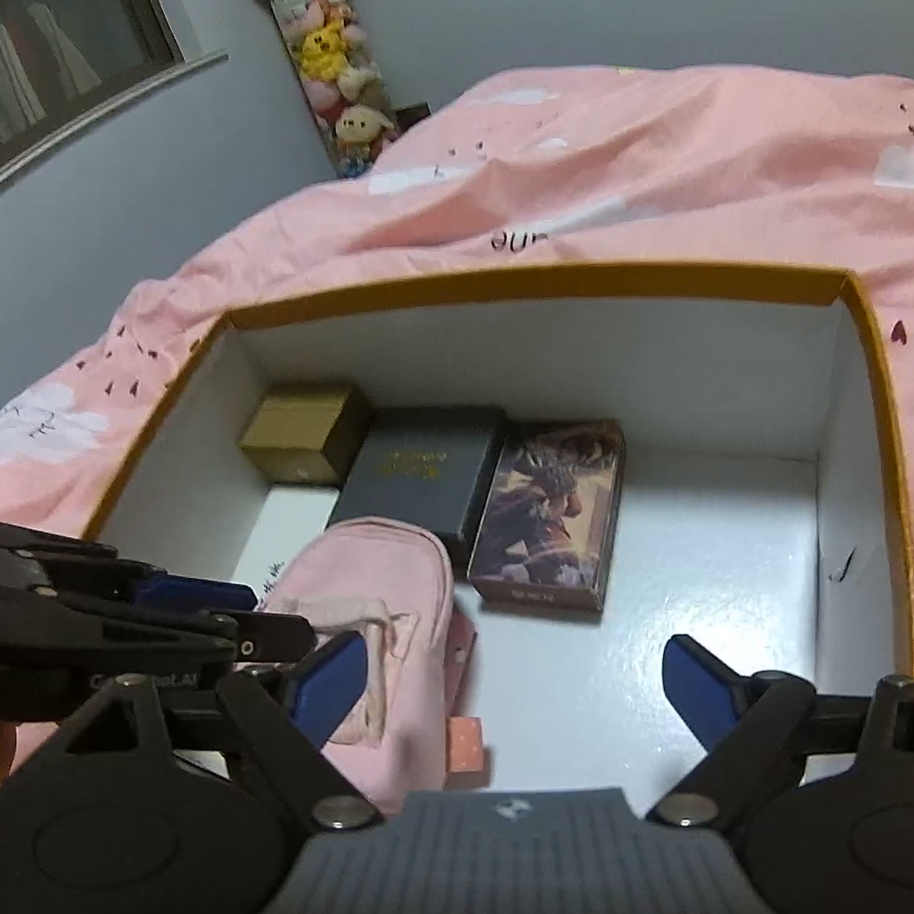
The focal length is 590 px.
What's the actual width across the box located at (550, 517)? Reply in plain English. About 0.06 meters across.
Distance of the pink pouch located at (372, 560) from the lens? Reply in plain English. Roughly 0.23 meters.
Tell which is farther away: the pink bedspread located at (758, 154) or the box located at (550, 517). Reply in plain English. the pink bedspread
